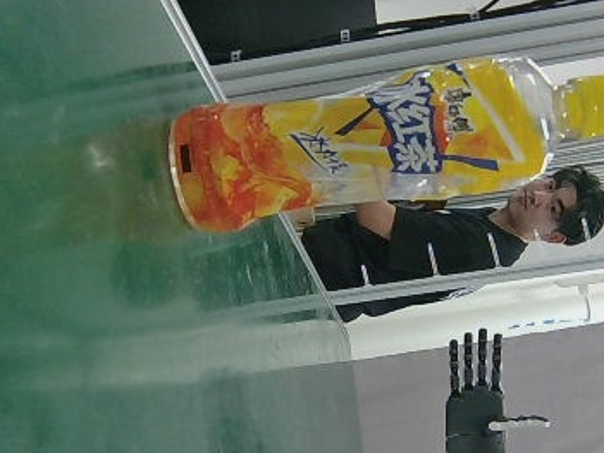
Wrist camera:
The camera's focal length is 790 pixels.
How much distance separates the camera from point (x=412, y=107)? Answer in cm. Depth: 39 centimetres.
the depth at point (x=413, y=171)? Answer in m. I'd say 0.39 metres.
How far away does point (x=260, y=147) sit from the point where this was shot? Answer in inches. Point (x=260, y=147) sits about 16 inches away.
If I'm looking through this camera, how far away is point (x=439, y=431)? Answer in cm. Roughly 185 centimetres.
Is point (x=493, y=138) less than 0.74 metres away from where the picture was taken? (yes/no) Yes
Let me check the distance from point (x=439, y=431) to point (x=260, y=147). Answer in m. That's roughly 1.58 metres.
